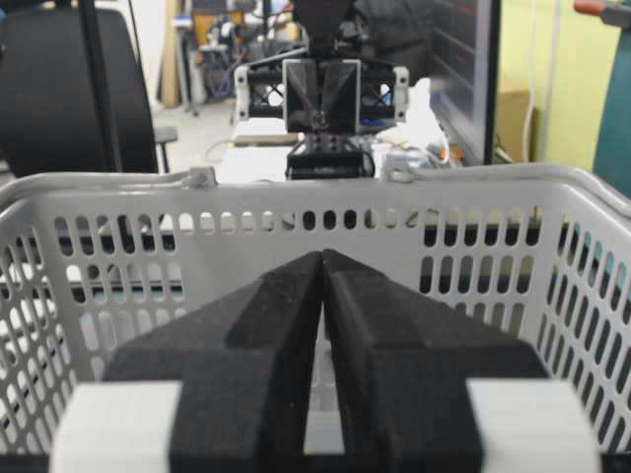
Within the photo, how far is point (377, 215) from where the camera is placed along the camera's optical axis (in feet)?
1.277

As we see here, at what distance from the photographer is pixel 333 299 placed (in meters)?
0.126

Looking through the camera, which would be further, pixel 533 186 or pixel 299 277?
pixel 533 186

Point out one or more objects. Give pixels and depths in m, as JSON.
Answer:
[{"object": "basket wall", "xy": [472, 247], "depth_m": 0.396}]

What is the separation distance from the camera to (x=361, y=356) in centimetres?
9.2

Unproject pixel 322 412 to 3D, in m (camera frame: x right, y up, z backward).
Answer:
(0.008, -0.115, -0.444)

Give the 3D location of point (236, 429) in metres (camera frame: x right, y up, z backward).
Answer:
(-0.009, -0.022, -0.077)

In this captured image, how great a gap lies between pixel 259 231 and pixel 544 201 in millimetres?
173

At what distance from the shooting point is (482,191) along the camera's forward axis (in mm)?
382

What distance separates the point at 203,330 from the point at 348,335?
1.00 inches

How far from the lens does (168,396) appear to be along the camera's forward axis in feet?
0.255

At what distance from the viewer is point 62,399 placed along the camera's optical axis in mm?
377

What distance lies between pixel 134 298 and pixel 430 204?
195mm

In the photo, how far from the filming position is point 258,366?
0.082 m

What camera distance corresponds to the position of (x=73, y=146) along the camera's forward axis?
1427mm

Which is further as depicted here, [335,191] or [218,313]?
[335,191]

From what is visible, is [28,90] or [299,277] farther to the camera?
[28,90]
